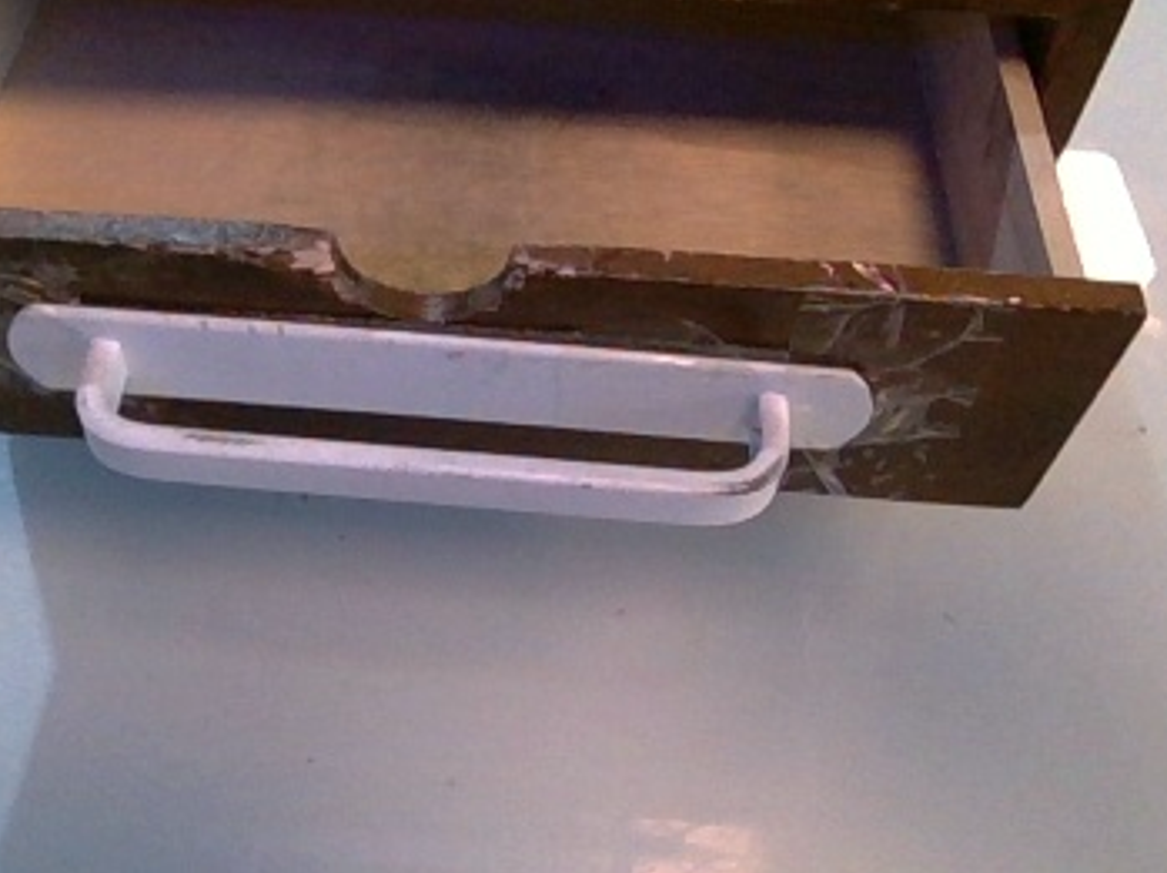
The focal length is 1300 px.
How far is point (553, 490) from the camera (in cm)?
31.3
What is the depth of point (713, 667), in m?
0.481
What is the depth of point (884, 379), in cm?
31.4
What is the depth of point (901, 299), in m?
0.297
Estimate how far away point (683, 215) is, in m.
0.405
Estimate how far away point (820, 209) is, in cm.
40.9
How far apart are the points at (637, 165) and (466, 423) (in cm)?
13.4
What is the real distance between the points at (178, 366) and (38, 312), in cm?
3.6
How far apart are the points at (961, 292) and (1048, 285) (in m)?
0.019
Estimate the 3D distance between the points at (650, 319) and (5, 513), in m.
0.289
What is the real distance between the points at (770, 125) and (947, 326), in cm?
13.5
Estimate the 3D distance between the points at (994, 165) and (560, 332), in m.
0.148
